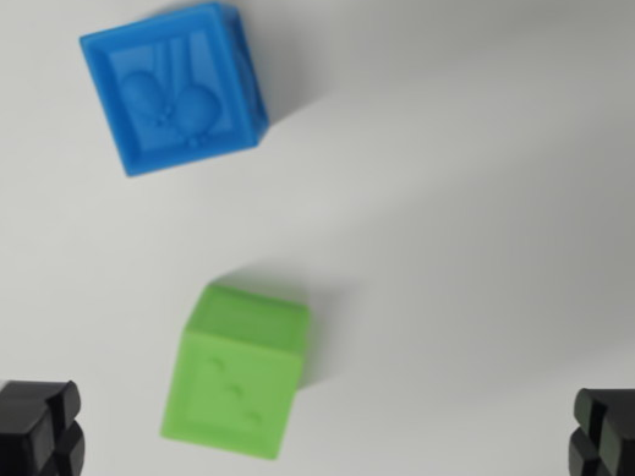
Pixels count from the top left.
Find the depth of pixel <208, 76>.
Relative to the camera, pixel <208, 76> sits at a depth of 23.6 centimetres.
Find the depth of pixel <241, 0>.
Relative to the camera, pixel <241, 0> sits at a depth of 27.4 centimetres.
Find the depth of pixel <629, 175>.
Relative to the camera, pixel <629, 175> sits at a depth of 29.2 centimetres.
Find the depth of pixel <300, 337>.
Relative to the camera, pixel <300, 337> sits at a depth of 28.6 centimetres.
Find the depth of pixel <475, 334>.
Relative to the camera, pixel <475, 334> sits at a depth of 31.9 centimetres.
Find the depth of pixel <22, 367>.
Relative to the camera, pixel <22, 367> sits at a depth of 33.1 centimetres.
